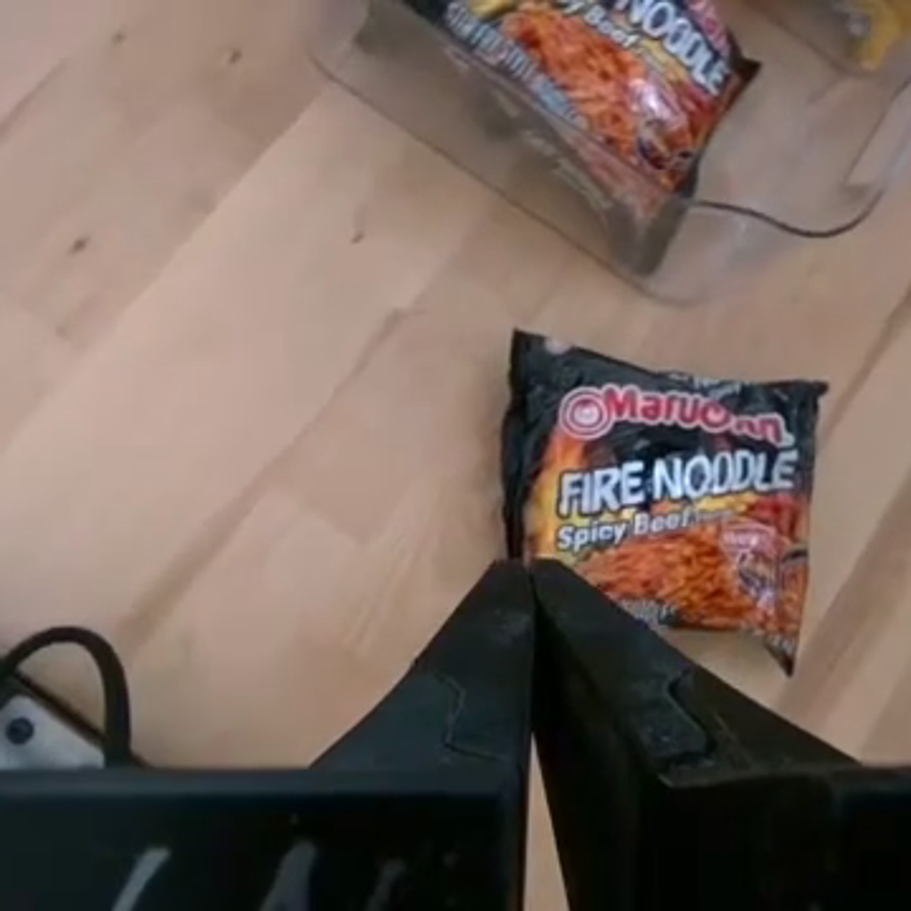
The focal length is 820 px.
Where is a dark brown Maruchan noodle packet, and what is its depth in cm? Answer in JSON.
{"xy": [654, 459], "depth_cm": 33.7}
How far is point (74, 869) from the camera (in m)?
0.035
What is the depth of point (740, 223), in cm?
39.4
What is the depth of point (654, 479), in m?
0.335
